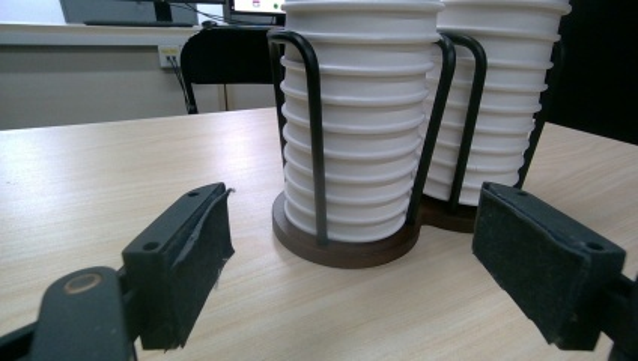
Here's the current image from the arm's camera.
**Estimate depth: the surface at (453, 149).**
0.22 m

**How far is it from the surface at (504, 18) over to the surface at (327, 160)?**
0.13 m

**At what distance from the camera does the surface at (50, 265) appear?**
0.19 m

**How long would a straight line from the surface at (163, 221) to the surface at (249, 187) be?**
0.21 m

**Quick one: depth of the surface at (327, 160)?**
0.18 m

